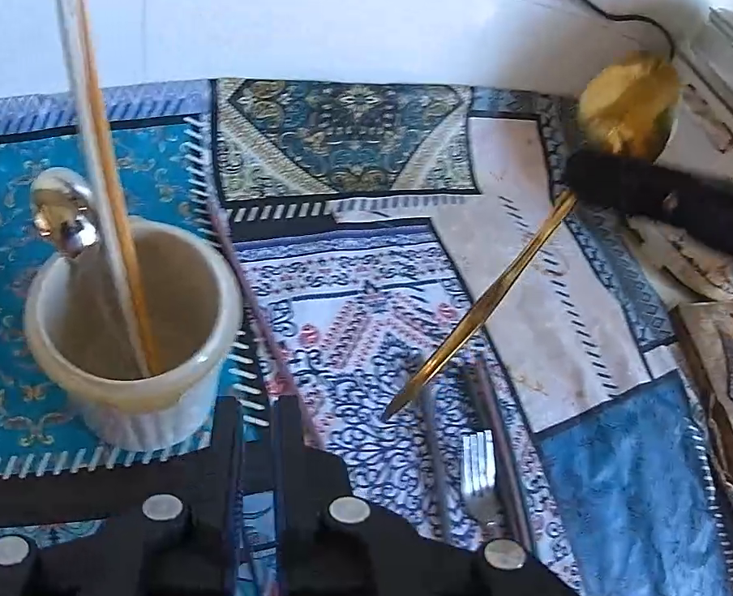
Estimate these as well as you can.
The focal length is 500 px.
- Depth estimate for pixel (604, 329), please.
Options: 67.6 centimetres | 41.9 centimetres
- 41.9 centimetres
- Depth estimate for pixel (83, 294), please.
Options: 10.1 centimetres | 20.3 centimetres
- 20.3 centimetres
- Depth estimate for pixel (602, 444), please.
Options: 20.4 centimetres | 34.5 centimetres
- 34.5 centimetres
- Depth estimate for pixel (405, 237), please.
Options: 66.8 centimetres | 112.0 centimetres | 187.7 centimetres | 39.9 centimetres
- 39.9 centimetres
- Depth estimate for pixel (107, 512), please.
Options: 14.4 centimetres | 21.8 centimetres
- 21.8 centimetres
